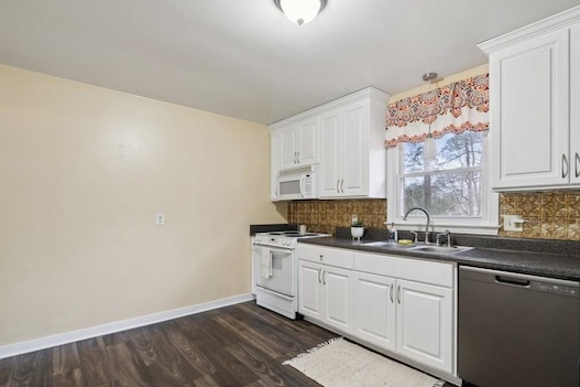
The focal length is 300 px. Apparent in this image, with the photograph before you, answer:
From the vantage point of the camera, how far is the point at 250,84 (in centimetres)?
280

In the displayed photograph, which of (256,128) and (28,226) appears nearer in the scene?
(28,226)

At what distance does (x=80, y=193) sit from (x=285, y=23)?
7.65 ft

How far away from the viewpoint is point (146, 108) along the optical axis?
322 cm

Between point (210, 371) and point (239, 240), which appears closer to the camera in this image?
point (210, 371)

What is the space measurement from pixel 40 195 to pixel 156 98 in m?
1.36

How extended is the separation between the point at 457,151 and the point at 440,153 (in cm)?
14

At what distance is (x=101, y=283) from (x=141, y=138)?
4.78ft

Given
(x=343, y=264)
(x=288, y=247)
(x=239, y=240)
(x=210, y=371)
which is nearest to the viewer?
(x=210, y=371)

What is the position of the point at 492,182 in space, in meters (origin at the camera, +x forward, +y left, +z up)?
(1.97, -1.42, 0.08)

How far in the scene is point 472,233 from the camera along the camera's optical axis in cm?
231

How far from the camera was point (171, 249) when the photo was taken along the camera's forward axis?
329 cm

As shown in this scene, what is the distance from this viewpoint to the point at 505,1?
1597mm

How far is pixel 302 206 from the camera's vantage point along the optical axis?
164 inches

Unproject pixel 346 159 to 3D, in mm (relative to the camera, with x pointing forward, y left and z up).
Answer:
(3017, -590, 344)

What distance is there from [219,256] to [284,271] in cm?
89

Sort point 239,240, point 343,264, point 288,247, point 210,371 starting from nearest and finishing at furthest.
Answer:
point 210,371
point 343,264
point 288,247
point 239,240

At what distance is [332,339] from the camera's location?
2603 millimetres

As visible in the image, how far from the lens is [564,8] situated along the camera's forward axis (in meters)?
1.62

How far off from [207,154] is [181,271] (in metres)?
1.36

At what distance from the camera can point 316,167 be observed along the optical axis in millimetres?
3355

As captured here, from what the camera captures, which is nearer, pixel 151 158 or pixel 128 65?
pixel 128 65

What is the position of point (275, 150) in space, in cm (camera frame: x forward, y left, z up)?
(403, 17, 57)
